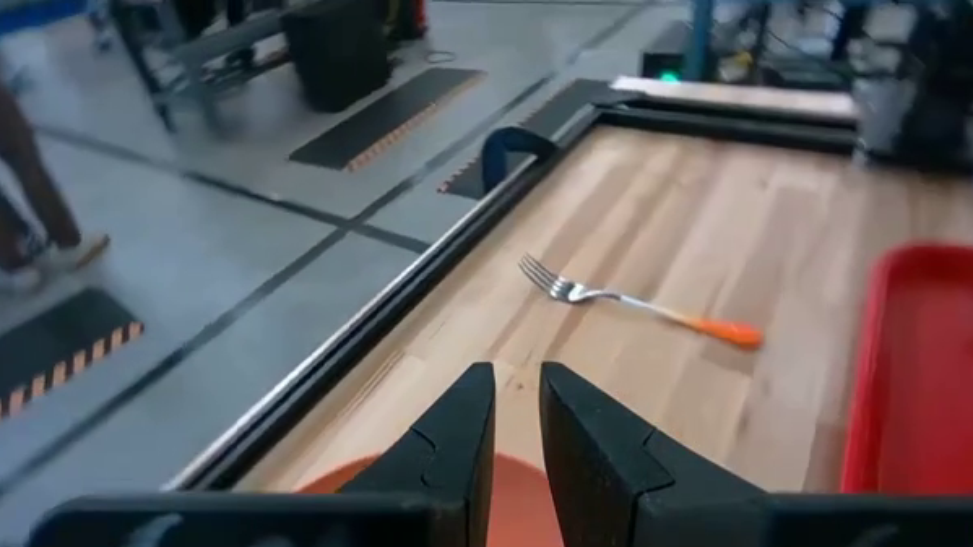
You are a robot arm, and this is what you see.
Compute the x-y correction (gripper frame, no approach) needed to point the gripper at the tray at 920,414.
281 millimetres right, 133 millimetres down.

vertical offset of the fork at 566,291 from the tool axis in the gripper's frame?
102 millimetres down.

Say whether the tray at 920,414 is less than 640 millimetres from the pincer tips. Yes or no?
Yes.

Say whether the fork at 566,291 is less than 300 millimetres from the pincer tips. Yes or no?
No.

